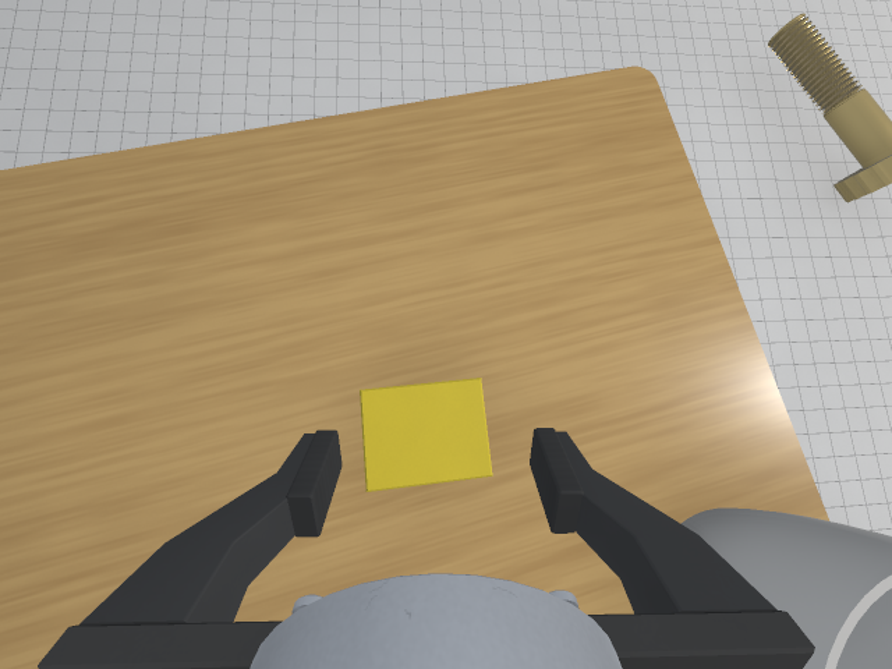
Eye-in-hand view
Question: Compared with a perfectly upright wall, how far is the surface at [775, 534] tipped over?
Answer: 4 deg.

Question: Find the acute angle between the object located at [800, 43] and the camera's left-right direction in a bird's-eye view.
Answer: 60 deg.

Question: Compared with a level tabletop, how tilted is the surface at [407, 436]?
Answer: 0 deg.

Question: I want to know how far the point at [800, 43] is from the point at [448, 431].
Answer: 25 centimetres.

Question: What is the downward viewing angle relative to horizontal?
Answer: 79 deg.

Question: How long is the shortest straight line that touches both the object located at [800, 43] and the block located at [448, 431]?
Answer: 20 centimetres.

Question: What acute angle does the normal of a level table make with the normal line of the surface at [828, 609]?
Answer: 90 deg.

